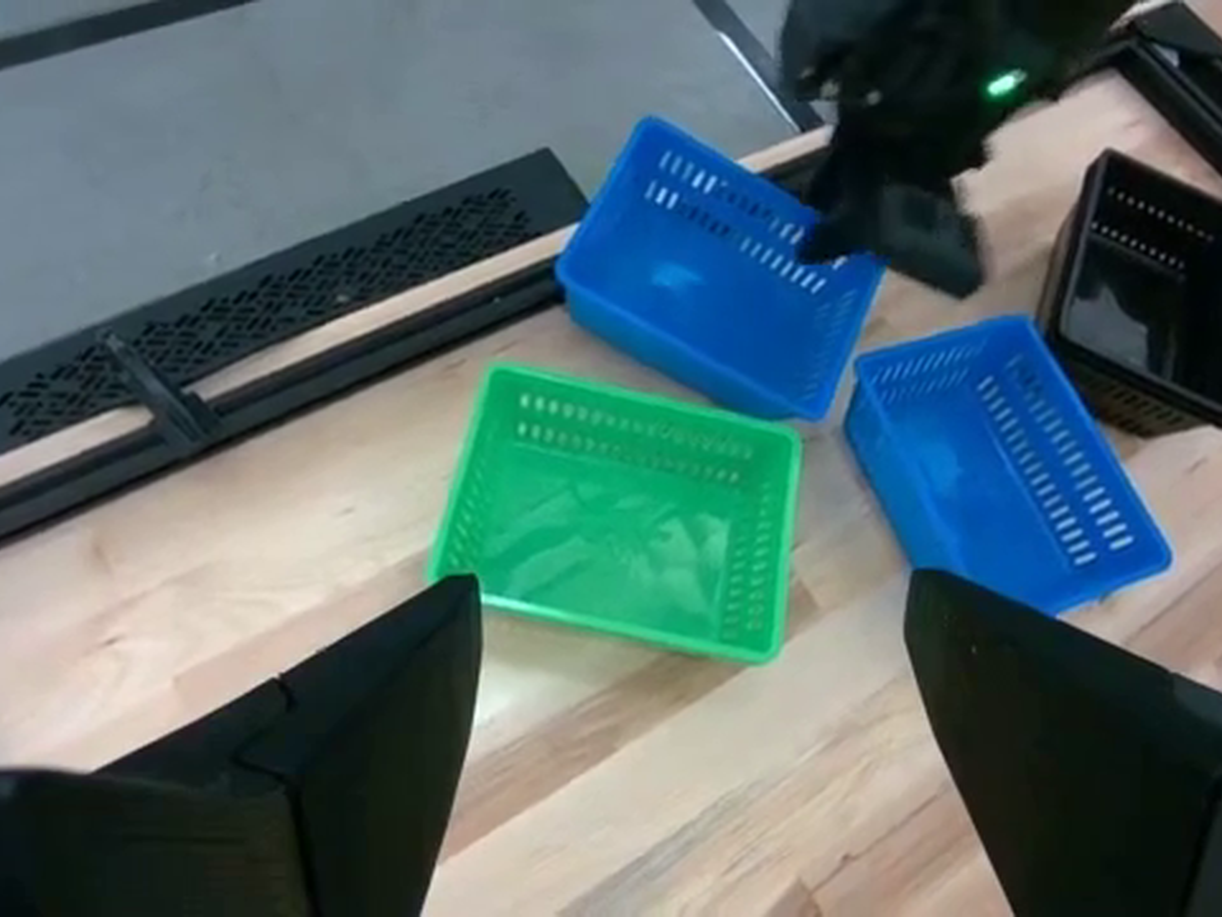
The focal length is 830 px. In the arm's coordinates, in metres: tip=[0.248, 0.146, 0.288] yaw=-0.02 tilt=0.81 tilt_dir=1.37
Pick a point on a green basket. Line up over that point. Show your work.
Green basket: at (625, 492)
Going straight down, the gripper lands at: (530, 784)
Error right in the image: about 0.044 m
Error up in the image: about 0.146 m
Image right, in the arm's axes = (cos(yaw), sin(yaw)) = (cos(-0.02), sin(-0.02)) = (1.000, -0.020)
Image up, in the arm's axes = (-sin(yaw), cos(yaw)) = (0.020, 1.000)
Move = error right * image right + error up * image up = 0.044 * (1.000, -0.020) + 0.146 * (0.020, 1.000) = (0.047, 0.145) m
New position = tip + move = (0.248, 0.146) + (0.047, 0.145) = (0.295, 0.291) m
Length of the move = sqrt(0.047^2 + 0.145^2) = 0.152 m
Already lined up (within 0.02 m)? 0.152 >= 0.02, so no
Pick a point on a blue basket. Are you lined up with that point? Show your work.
Blue basket: at (693, 291)
Going straight down, the gripper lands at: (530, 784)
Error right in the image: about 0.085 m
Error up in the image: about 0.274 m
Image right, in the arm's axes = (cos(yaw), sin(yaw)) = (cos(-0.02), sin(-0.02)) = (1.000, -0.020)
Image up, in the arm's axes = (-sin(yaw), cos(yaw)) = (0.020, 1.000)
Move = error right * image right + error up * image up = 0.085 * (1.000, -0.020) + 0.274 * (0.020, 1.000) = (0.090, 0.272) m
New position = tip + move = (0.248, 0.146) + (0.090, 0.272) = (0.338, 0.418) m
Length of the move = sqrt(0.090^2 + 0.272^2) = 0.287 m
Lined up (within 0.02 m)? 0.287 >= 0.02, so no
